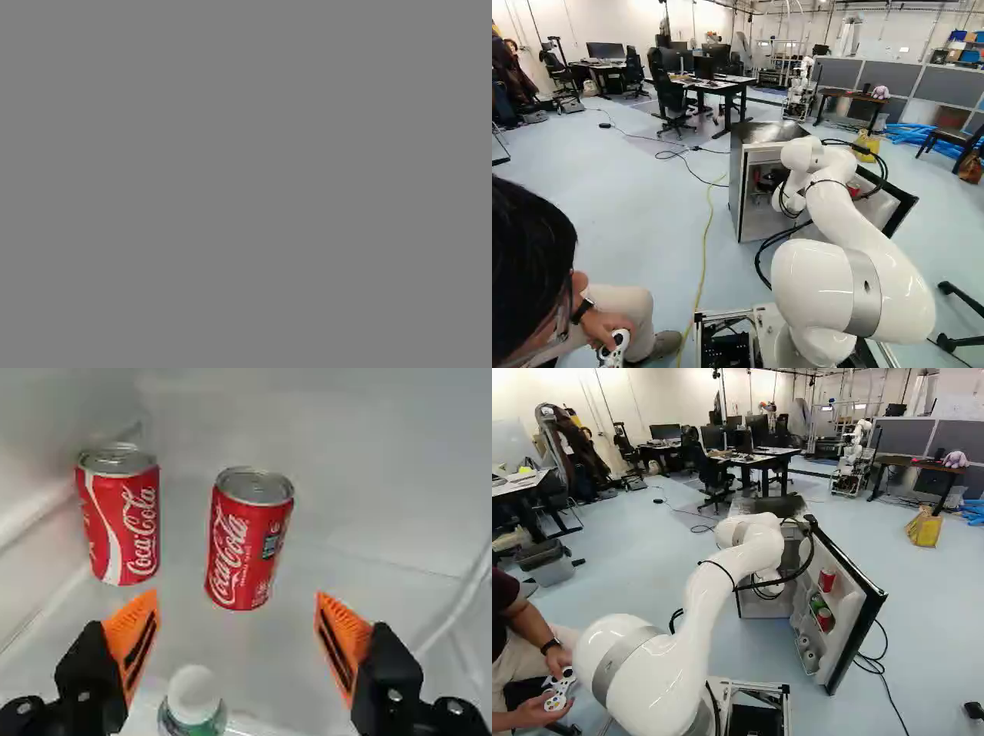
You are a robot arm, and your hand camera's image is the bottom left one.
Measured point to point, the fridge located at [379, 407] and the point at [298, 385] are seven centimetres apart.
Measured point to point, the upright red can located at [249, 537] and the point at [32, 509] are fourteen centimetres apart.
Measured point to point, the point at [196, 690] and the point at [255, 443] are twenty-three centimetres apart.
